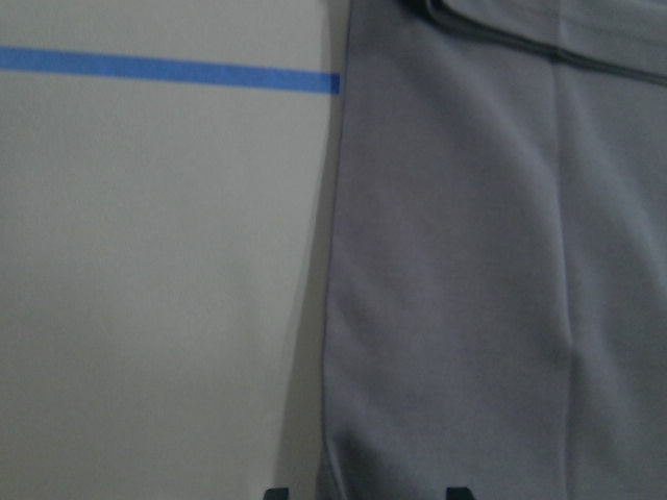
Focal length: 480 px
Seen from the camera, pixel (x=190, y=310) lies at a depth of 7.1 in.
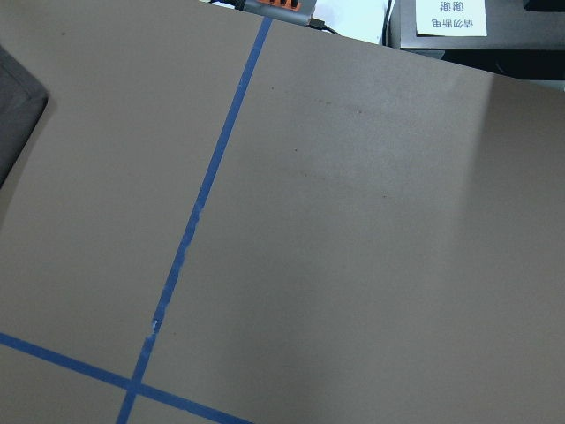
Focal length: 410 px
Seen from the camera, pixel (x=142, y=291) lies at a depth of 15.7 in.
